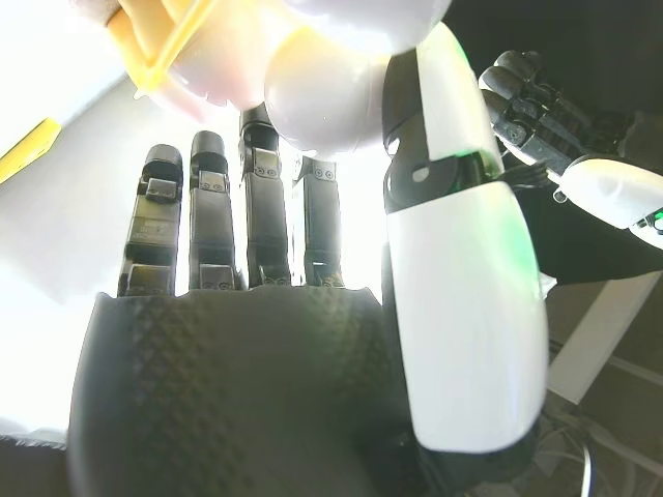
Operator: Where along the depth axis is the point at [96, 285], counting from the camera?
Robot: The point at [96, 285] lies at roughly 0.338 meters from the camera.
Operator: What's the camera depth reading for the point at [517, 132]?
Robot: Along the camera's viewing axis, the point at [517, 132] is 0.204 meters out.
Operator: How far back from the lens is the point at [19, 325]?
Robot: The point at [19, 325] appears at a camera distance of 0.312 meters.
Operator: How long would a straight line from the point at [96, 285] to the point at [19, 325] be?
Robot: Taking depth into account, the point at [96, 285] and the point at [19, 325] are 0.081 meters apart.
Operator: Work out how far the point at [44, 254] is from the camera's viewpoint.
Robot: The point at [44, 254] appears at a camera distance of 0.309 meters.
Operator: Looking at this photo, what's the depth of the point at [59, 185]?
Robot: The camera's distance to the point at [59, 185] comes out to 0.303 meters.
